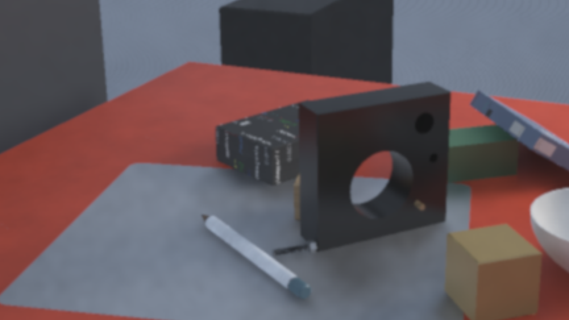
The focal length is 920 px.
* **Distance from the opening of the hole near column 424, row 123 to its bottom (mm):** 12
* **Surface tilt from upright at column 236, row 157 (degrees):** 0
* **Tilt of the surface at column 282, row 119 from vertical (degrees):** 90
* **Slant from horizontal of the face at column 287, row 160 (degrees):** 90
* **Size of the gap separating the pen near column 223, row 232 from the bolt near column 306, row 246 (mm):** 7
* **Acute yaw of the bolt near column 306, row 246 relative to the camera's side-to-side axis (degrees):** 17
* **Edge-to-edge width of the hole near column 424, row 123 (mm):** 16
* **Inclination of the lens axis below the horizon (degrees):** 22
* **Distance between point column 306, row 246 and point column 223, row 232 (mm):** 63
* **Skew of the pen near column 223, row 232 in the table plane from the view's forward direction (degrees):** 32
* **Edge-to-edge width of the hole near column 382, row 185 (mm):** 52
